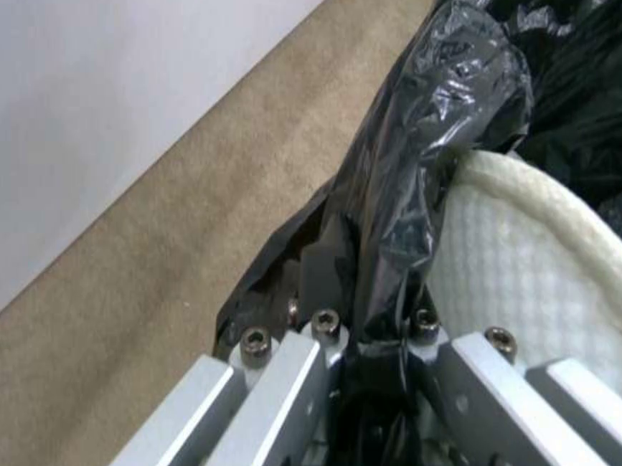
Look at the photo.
> Which one is less deep in the scene, pixel 501,81 or pixel 404,401?
Options: pixel 404,401 | pixel 501,81
pixel 404,401
> Is pixel 384,393 farther from the camera than pixel 3,354?
Options: No | Yes
No
> Of pixel 608,192 and pixel 54,25, is the latter farther from the camera?
Options: No | Yes
Yes
> Depth to pixel 351,329, please.
Options: 27 centimetres | 10 centimetres | 16 centimetres
10 centimetres
